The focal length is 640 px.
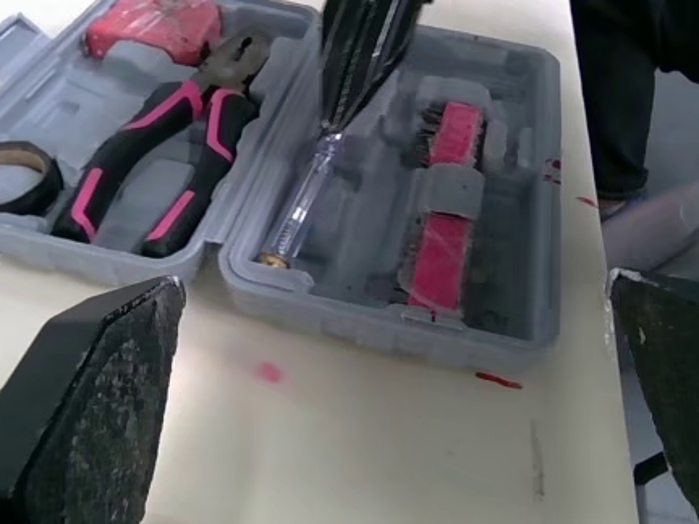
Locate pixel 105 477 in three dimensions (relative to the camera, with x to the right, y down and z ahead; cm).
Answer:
(-2.7, 2.4, 7.1)

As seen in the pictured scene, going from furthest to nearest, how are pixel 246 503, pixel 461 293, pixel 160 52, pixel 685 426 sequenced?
pixel 160 52 → pixel 461 293 → pixel 246 503 → pixel 685 426

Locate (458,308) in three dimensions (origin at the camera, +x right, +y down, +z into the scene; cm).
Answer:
(3.8, 1.6, 22.0)

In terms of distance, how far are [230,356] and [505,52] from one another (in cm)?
21.6

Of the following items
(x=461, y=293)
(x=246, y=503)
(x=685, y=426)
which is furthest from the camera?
(x=461, y=293)

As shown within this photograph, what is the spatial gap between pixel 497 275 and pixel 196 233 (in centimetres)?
11.3

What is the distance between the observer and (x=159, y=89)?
0.28m

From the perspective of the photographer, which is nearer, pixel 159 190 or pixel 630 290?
pixel 630 290

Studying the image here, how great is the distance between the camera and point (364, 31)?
0.735ft

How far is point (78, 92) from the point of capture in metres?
0.30

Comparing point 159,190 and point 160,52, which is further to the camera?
point 160,52

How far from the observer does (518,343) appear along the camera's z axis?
20.7 centimetres

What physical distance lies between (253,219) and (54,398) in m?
0.18

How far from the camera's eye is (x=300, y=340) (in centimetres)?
22.7

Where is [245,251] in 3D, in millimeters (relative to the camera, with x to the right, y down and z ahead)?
(-37, -4, 226)

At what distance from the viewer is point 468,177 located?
0.856 ft

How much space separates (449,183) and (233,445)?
0.13 m

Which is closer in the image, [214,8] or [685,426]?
[685,426]

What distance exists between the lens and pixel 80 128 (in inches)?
10.98

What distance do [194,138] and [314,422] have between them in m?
0.14

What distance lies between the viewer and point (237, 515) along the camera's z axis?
18.8cm

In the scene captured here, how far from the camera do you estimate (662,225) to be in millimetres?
406

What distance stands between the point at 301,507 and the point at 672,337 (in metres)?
0.14
